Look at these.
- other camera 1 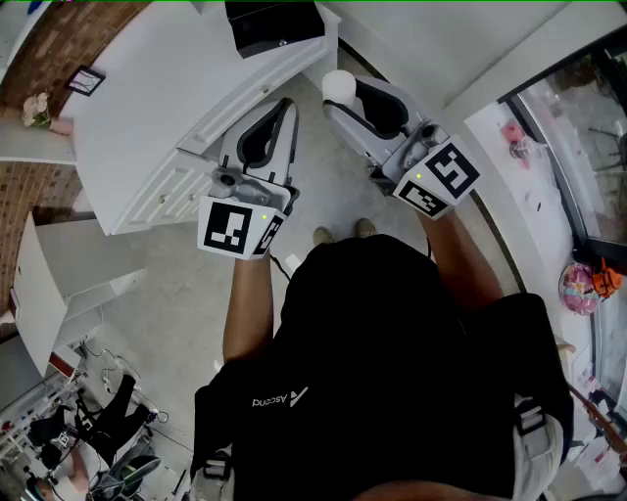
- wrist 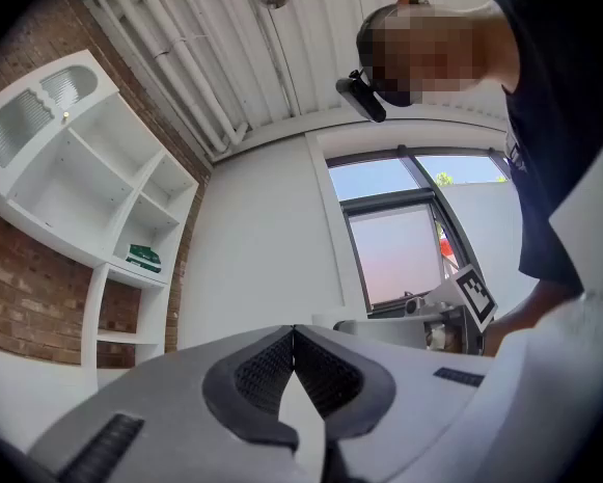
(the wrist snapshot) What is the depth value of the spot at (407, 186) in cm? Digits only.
140
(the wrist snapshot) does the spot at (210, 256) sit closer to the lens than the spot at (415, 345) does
no
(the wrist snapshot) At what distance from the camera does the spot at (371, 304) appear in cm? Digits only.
102
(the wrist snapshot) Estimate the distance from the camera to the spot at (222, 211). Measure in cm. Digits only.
122
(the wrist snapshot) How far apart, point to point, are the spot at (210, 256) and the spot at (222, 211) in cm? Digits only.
41
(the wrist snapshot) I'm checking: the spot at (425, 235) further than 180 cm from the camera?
no
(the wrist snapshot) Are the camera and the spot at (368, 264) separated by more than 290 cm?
no
